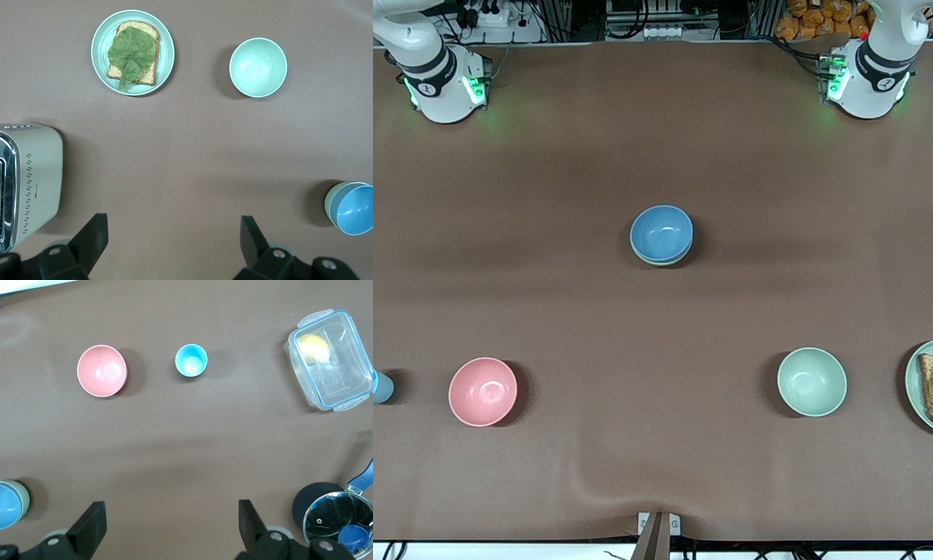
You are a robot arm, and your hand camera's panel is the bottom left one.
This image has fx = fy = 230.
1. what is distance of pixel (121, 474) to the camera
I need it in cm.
65.7 centimetres.
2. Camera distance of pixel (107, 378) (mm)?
628 millimetres.
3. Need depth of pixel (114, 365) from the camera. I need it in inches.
24.5 inches.
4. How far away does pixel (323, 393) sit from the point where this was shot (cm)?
53.1 centimetres.
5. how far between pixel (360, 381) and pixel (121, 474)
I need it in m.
0.659 metres.
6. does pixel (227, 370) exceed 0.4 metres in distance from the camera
Yes.
